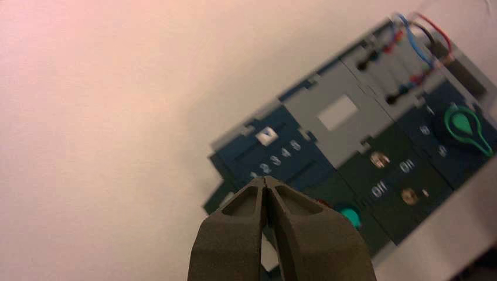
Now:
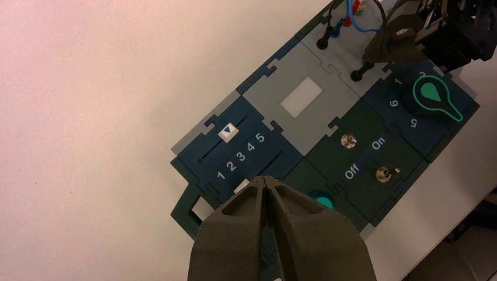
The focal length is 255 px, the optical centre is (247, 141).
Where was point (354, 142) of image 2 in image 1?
[383, 161]
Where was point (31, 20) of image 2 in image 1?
[89, 11]
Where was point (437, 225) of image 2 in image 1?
[452, 256]
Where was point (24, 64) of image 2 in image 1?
[76, 49]
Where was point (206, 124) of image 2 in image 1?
[245, 126]
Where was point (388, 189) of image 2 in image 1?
[412, 211]
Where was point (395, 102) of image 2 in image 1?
[426, 129]
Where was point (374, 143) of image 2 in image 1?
[403, 165]
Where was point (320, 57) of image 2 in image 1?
[359, 78]
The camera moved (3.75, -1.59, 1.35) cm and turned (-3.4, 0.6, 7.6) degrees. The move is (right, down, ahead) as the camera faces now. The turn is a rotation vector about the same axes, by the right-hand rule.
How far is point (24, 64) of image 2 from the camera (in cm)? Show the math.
Match in image 1: (76, 49)
Lens distortion: small
Without the rotation = (76, 49) rotated by (3.4, -0.6, -7.6) degrees = (56, 55)
Disparity in x = 56 - 24 = 32 px
Pixels from centre = 56 - 247 = -191 px
Depth = (focal length * move right - pixels from centre * move ahead) / disparity = (255 * 3.75 - (-191) * 1.35) / 32 = (956.25 - (-257.85)) / 32 = 1214.1 / 32 = 37.9 cm
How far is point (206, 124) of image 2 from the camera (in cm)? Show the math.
Match in image 1: (245, 126)
Lens distortion: small
Without the rotation = (245, 126) rotated by (3.4, -0.6, -7.6) degrees = (239, 111)
Disparity in x = 239 - 206 = 33 px
Pixels from centre = 239 - 247 = -8 px
Depth = (focal length * move right - pixels from centre * move ahead) / disparity = (255 * 3.75 - (-8) * 1.35) / 33 = (956.25 - (-10.8)) / 33 = 967.05 / 33 = 29.3 cm
